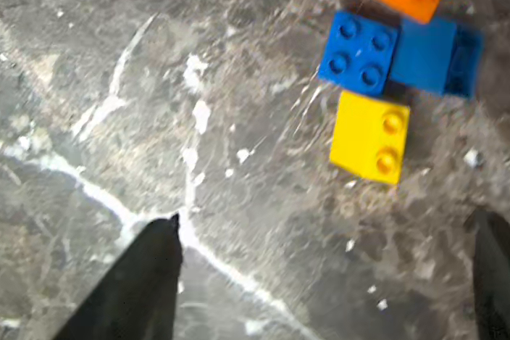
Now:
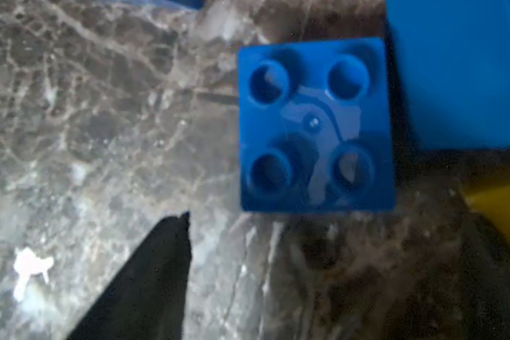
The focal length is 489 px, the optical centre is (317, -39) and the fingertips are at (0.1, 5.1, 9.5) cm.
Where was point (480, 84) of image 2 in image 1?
[426, 65]
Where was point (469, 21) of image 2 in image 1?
[434, 39]
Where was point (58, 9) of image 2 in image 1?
out of view
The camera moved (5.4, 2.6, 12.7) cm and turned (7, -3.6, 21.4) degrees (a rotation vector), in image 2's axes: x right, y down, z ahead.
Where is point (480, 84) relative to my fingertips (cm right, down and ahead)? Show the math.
In image 1: (426, 65)
Lens distortion: small, but non-square pixels can throw off triangulation
Depth by eye ≈ 9.3 cm
Right of the camera = (x − centre x) × depth ÷ focal length = (480 − 317) × 9.3 ÷ 489 = 3.1 cm
Down from the camera = (y − centre y) × depth ÷ focal length = (84 − (-39)) × 9.3 ÷ 489 = 2.3 cm
Offset = (right, down, depth) − fingertips = (3.1, 2.3, 9.3) − (0.1, 5.1, 9.5) = (3.0, -2.8, -0.2) cm
Between the fingers? no
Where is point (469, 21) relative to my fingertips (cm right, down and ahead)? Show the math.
In image 1: (434, 39)
Lens distortion: small, but non-square pixels can throw off triangulation
Depth by eye ≈ 9.7 cm
Right of the camera = (x − centre x) × depth ÷ focal length = (469 − 317) × 9.7 ÷ 489 = 3.0 cm
Down from the camera = (y − centre y) × depth ÷ focal length = (21 − (-39)) × 9.7 ÷ 489 = 1.2 cm
Offset = (right, down, depth) − fingertips = (3.0, 1.2, 9.7) − (0.1, 5.1, 9.5) = (2.9, -3.9, 0.2) cm
Between the fingers? no
